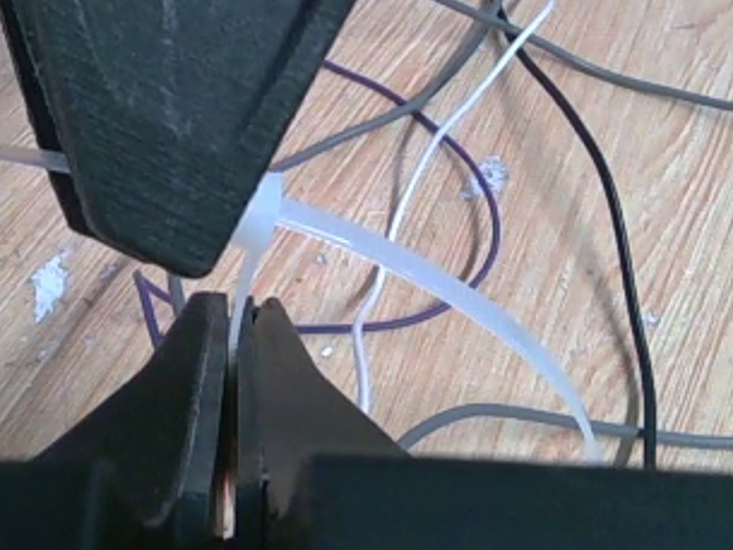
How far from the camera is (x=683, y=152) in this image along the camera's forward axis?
0.904 feet

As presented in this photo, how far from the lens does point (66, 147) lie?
8.5 cm

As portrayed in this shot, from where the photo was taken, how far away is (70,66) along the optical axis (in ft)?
0.264

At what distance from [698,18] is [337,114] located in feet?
0.415

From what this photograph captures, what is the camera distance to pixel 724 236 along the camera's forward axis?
0.264 metres

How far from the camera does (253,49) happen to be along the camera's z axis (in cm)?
8.6

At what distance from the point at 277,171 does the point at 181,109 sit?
0.519ft

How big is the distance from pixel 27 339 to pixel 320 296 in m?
0.069

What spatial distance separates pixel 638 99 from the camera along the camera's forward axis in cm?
28.2

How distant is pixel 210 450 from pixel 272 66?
1.40 inches

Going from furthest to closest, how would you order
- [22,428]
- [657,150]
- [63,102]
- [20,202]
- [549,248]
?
1. [657,150]
2. [549,248]
3. [20,202]
4. [22,428]
5. [63,102]

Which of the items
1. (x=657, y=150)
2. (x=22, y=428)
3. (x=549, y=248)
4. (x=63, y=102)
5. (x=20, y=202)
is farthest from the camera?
(x=657, y=150)

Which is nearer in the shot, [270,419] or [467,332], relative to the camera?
[270,419]

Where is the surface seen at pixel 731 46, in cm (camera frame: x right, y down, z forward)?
(11.0, -7.0, 30.1)

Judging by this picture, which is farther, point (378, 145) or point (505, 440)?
point (378, 145)

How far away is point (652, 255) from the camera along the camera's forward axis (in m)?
0.255

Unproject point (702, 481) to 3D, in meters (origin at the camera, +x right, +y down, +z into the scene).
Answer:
(0.012, 0.007, 0.036)

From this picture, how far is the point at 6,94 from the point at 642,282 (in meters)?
0.171

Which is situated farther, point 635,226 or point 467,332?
point 635,226

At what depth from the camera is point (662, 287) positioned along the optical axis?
251 mm

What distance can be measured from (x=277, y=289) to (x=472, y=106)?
0.271ft

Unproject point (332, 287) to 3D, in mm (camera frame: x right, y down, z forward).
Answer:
(-9, 3, 229)

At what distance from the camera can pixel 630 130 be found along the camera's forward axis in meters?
0.275
